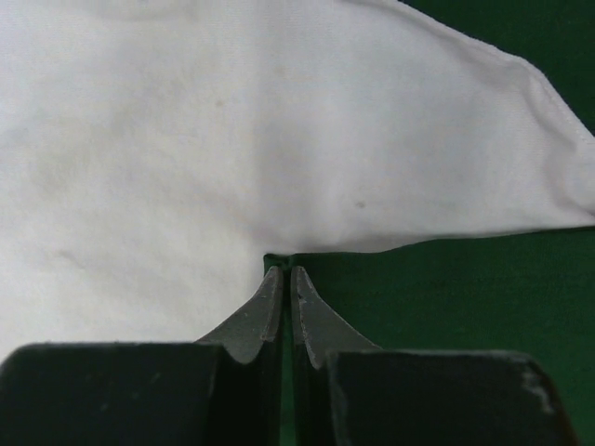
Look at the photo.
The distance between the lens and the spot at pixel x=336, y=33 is 13.3 cm.
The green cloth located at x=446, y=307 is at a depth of 15.1 cm.
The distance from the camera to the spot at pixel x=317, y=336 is 7.9 cm.
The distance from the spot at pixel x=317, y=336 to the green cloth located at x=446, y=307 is 9.2 cm.
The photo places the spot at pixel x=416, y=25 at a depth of 13.1 cm.
